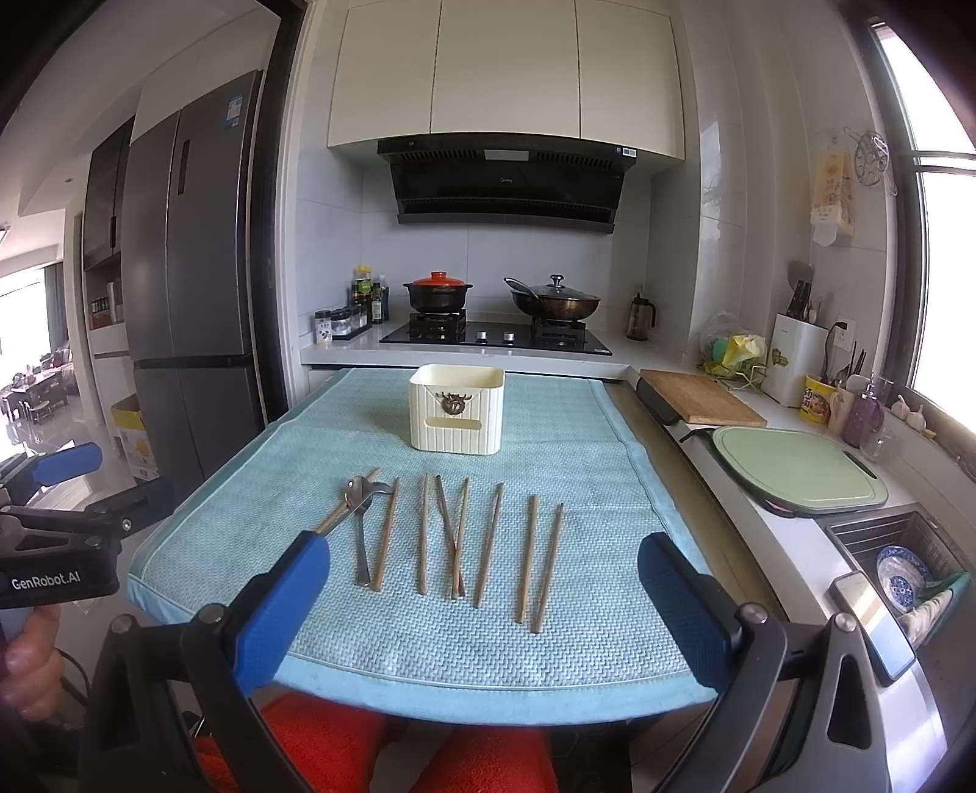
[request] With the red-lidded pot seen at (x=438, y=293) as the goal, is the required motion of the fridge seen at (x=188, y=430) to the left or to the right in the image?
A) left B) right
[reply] B) right
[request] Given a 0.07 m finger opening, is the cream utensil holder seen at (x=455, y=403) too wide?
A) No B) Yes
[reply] B) Yes
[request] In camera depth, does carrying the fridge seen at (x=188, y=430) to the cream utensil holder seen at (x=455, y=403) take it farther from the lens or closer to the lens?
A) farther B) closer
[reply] B) closer
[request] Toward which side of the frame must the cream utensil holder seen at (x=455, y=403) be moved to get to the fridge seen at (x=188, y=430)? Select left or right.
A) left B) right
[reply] A) left
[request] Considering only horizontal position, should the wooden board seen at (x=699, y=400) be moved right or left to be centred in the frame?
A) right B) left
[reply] B) left
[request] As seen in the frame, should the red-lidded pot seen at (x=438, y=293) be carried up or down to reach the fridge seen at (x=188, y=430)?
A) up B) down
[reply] B) down
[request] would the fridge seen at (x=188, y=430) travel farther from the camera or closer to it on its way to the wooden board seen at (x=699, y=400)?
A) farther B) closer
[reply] B) closer
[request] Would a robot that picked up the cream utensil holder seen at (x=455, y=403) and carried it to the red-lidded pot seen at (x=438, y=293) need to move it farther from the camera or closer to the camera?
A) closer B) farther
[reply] B) farther
